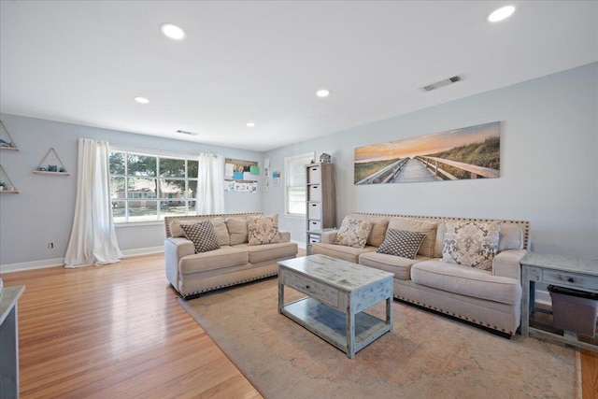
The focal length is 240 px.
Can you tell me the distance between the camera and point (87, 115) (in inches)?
149

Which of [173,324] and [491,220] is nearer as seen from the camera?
[173,324]

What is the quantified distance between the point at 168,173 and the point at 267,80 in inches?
147

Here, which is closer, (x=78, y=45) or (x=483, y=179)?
(x=78, y=45)

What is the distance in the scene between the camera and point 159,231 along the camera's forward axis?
517 cm

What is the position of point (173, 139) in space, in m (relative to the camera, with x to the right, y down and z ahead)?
(-2.73, -1.30, 5.32)

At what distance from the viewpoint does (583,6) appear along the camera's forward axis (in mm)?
1654

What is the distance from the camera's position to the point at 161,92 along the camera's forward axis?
300 centimetres

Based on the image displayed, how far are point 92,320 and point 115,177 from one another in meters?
3.34

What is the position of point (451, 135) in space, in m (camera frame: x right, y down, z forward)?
(2.05, -0.85, 3.27)

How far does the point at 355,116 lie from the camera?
3895 mm

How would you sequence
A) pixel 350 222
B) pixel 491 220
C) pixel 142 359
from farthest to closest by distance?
pixel 350 222, pixel 491 220, pixel 142 359

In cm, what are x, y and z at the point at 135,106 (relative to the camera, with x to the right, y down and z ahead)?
(-231, -131, 346)

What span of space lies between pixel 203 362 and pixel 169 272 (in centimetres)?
167

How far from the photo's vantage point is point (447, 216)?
3330 mm

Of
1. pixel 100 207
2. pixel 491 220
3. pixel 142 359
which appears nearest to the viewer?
pixel 142 359

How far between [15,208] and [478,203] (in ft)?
22.2

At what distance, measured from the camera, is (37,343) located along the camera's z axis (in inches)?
77.0

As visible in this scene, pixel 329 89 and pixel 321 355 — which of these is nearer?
pixel 321 355

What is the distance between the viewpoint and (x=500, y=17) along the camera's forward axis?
5.77 ft

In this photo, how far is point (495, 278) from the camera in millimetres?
2047

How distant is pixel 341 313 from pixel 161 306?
74.9 inches

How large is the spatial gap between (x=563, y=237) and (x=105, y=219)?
656 cm
